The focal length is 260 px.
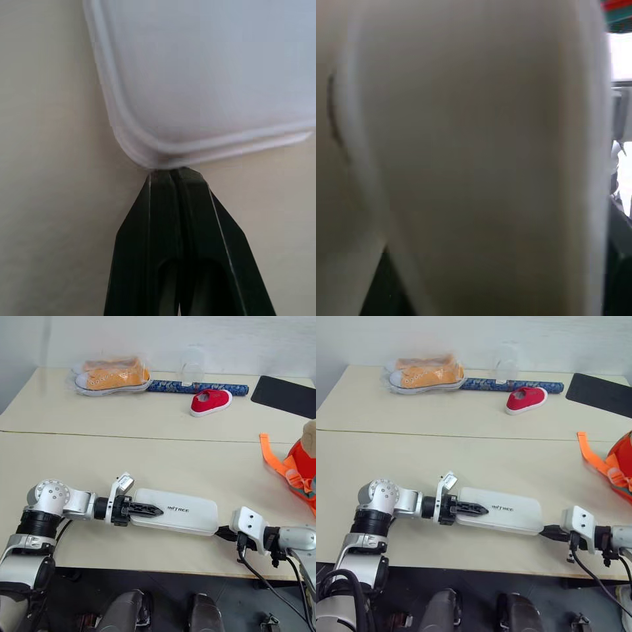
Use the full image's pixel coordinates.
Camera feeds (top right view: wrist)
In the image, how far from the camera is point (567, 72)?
0.067 meters

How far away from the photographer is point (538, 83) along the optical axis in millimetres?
63

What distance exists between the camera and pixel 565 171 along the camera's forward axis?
2.50 inches

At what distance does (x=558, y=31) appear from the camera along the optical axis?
67mm

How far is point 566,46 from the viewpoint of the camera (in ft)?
0.224

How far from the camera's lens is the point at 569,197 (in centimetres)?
6.4

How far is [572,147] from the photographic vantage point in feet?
0.210
